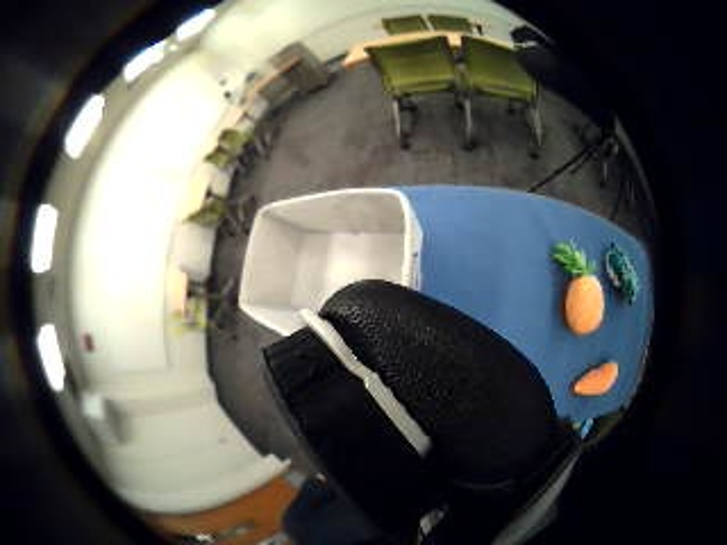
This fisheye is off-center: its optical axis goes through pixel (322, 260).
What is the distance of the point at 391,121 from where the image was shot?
1148 millimetres

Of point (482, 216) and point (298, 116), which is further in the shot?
point (298, 116)

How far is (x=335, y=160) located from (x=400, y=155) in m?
0.58

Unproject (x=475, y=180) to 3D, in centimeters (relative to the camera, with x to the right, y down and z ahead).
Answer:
(90.1, -47.5, 76.7)

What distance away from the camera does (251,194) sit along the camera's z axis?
2.12m

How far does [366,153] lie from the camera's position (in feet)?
4.07

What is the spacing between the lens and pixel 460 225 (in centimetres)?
29.1

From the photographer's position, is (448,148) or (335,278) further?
(448,148)

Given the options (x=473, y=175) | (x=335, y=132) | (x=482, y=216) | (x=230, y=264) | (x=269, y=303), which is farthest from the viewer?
(x=230, y=264)

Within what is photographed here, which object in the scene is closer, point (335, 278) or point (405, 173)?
point (335, 278)

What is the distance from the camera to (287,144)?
188.9 cm

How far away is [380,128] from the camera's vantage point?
3.935 ft

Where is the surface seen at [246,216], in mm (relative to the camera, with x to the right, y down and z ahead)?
(-940, -543, 2031)

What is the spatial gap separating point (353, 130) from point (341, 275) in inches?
62.10

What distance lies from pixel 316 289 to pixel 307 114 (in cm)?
236.4

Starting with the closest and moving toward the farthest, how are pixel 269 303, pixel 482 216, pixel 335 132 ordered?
pixel 482 216 < pixel 269 303 < pixel 335 132

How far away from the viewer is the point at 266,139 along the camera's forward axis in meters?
2.14

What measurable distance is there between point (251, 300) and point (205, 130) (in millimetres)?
3021

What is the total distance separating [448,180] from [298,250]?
103.3 centimetres

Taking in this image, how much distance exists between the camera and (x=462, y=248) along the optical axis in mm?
283

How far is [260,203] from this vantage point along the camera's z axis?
193.4 centimetres

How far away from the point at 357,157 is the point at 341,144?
27.6 centimetres

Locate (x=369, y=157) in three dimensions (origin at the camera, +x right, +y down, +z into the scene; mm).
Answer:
(357, -801, 1222)
